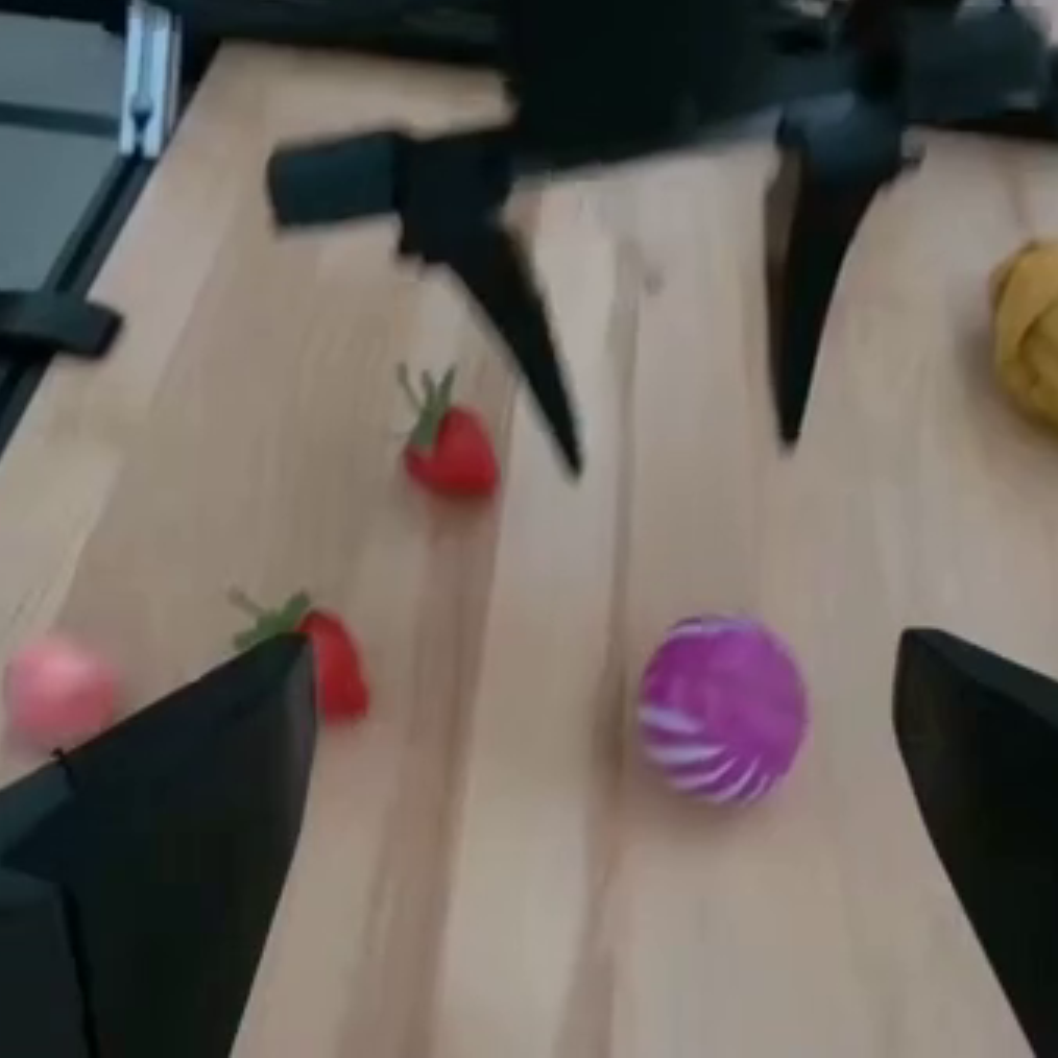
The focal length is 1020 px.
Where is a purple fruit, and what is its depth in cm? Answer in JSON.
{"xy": [721, 680], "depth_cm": 28.5}
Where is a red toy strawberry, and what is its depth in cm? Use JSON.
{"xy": [345, 708], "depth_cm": 31.1}
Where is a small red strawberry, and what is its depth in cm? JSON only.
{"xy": [449, 449], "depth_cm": 36.4}
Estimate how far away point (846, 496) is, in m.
0.387
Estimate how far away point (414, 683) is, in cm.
32.6
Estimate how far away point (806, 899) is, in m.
0.294
